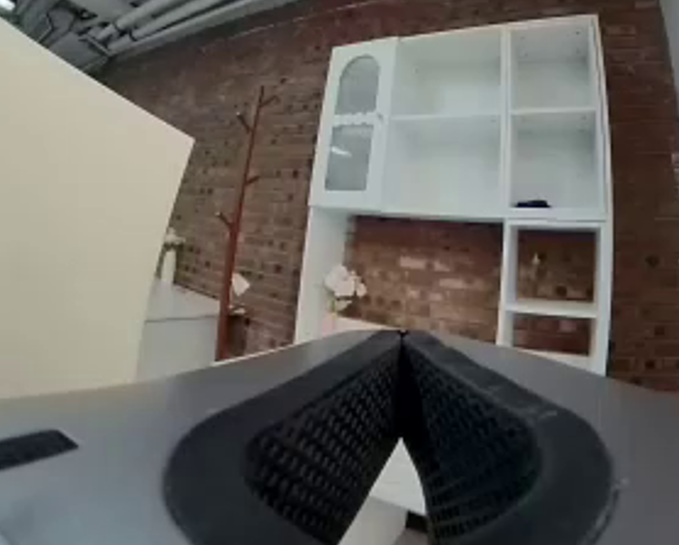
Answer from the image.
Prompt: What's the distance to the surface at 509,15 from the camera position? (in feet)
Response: 3.9

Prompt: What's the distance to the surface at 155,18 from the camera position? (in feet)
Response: 7.6

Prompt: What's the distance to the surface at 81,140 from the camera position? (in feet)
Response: 0.9

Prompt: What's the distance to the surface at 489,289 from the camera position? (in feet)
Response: 4.3

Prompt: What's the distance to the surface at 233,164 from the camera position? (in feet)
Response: 6.8

